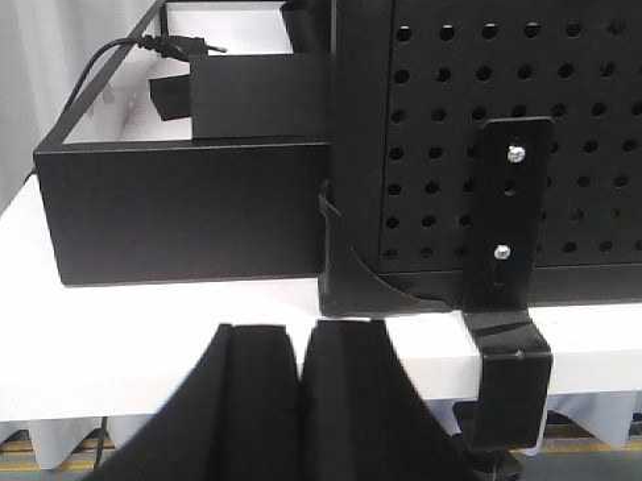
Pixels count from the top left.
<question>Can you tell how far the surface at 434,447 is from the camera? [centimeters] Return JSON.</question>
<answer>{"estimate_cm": 8.2}</answer>
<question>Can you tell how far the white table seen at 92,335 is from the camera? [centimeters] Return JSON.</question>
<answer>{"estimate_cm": 29.0}</answer>
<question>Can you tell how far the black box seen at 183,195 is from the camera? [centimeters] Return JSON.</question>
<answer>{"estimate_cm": 29.5}</answer>
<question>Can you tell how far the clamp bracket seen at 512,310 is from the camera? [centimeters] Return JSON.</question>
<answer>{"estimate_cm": 29.8}</answer>
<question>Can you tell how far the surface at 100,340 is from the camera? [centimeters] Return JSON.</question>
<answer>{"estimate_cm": 28.7}</answer>
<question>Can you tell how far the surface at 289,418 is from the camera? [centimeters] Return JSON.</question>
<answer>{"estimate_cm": 8.6}</answer>
